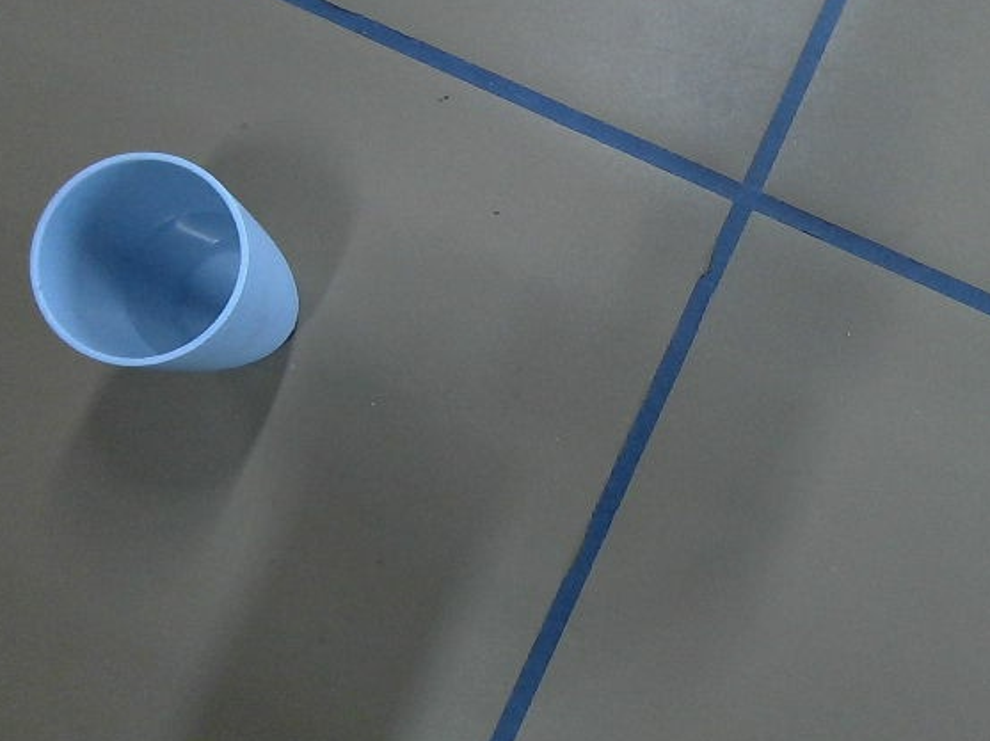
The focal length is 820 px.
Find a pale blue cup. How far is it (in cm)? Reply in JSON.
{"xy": [155, 270], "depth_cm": 36.8}
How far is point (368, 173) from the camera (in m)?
0.406
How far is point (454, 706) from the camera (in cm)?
37.7
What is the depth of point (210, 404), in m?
0.392
